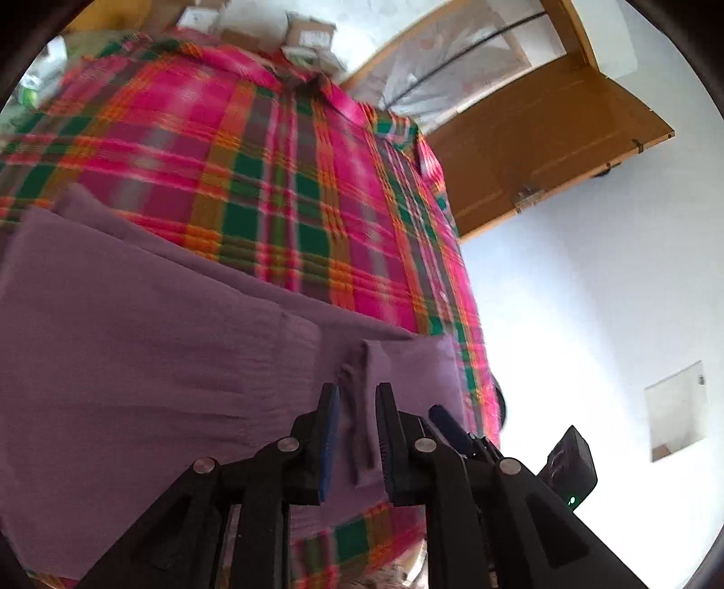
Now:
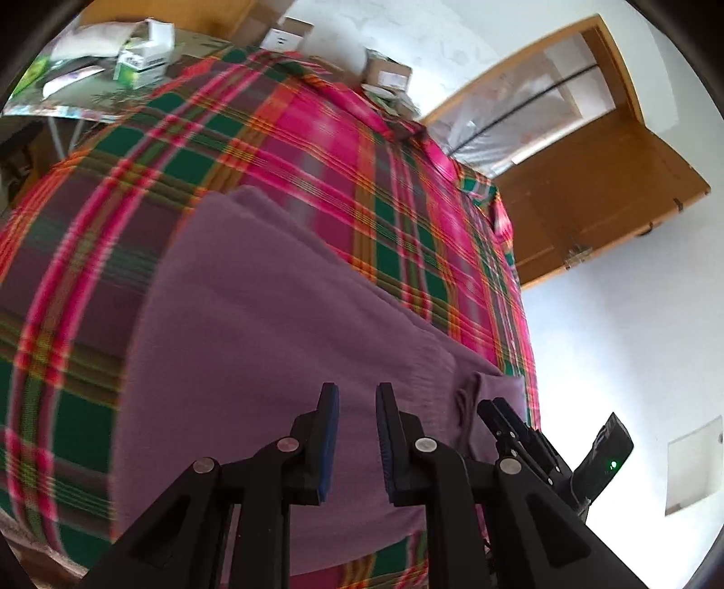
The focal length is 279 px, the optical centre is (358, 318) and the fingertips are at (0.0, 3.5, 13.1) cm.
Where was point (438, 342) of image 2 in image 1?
[285, 312]
